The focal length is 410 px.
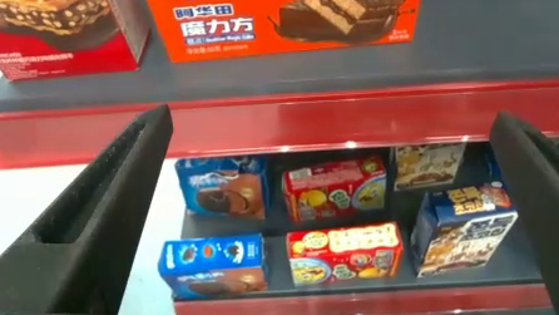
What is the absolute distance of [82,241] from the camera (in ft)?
0.269

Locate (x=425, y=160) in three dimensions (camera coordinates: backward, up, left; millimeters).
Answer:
(-578, -3, -208)

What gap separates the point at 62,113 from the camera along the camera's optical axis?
270 mm

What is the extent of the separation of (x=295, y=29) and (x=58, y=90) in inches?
6.27

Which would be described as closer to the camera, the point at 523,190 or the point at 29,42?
the point at 523,190

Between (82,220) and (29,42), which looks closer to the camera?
(82,220)

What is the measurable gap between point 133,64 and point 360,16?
0.493ft

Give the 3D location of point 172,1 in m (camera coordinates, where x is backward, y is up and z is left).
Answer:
(-0.244, 0.091, 0.062)

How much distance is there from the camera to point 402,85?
0.845 ft

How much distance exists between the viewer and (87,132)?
27.6cm

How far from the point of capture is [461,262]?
21.89 inches

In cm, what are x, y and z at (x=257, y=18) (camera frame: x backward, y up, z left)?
(-25.4, 8.5, 1.3)

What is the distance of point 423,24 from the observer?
28.7cm

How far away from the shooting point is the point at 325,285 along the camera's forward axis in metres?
0.578

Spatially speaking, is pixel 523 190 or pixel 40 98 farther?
pixel 40 98

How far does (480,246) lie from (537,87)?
335mm

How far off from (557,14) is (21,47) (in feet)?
1.199

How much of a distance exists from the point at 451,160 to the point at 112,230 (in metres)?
0.571

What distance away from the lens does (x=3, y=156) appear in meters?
0.290

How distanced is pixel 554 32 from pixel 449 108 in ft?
0.339

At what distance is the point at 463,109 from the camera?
0.256 meters
